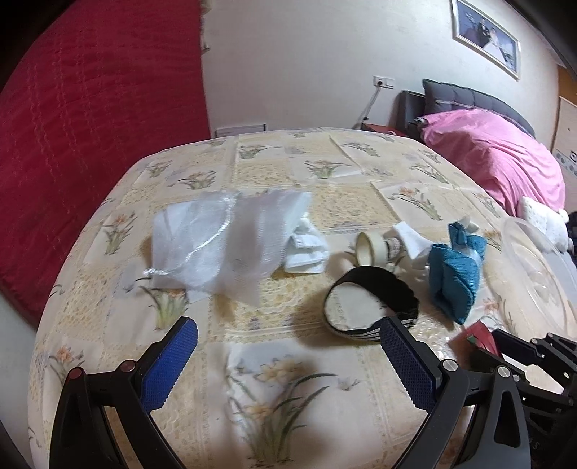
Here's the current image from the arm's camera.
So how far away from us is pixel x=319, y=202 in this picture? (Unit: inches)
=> 10 inches.
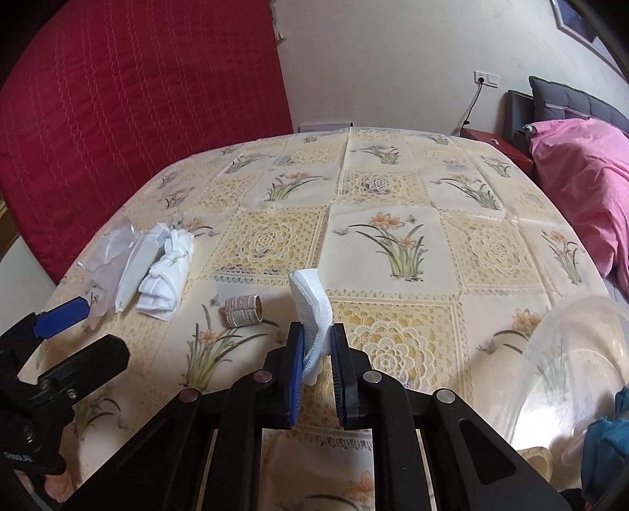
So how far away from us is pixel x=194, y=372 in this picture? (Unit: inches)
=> 5 inches.
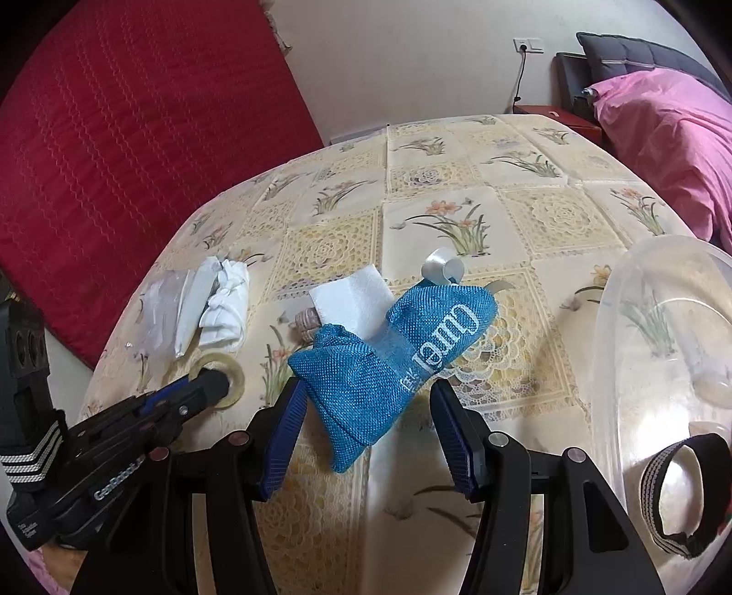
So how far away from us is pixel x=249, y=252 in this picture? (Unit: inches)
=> 11 inches.
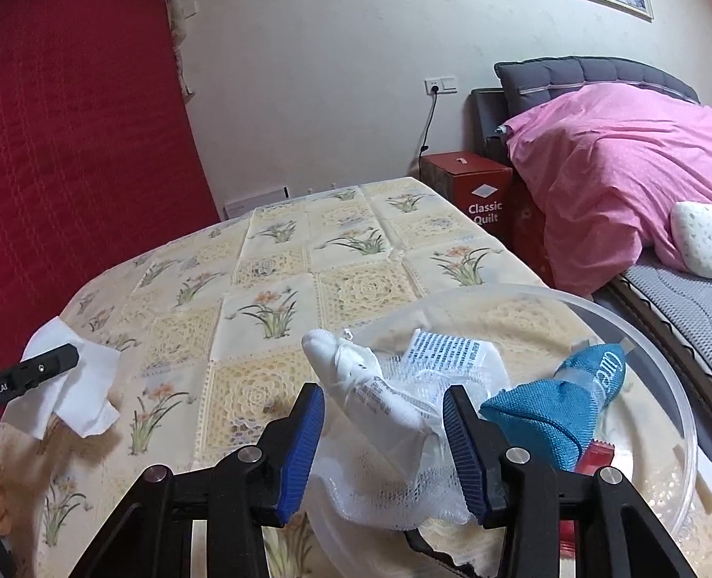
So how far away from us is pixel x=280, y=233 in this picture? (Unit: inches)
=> 18 inches.
